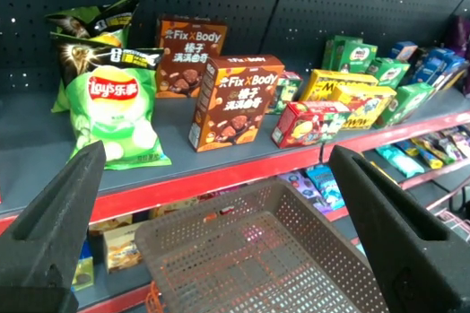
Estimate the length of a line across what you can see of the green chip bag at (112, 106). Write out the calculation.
Actual span ≈ 19.4 cm
Endpoints: (108, 45), (117, 169)
Span in the image = √((117 - 108)² + (169 - 45)²) = 124 px
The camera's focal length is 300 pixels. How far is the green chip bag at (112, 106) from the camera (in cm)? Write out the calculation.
Depth = focal length · actual span / span in the image = 300 · 19.4 / 124 = 46.9 cm
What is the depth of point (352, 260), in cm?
54.1
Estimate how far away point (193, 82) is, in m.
0.675
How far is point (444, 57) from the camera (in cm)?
89.7
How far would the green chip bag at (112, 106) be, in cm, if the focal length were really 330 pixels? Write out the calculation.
Depth = focal length · actual span / span in the image = 330 · 19.4 / 124 = 51.6 cm
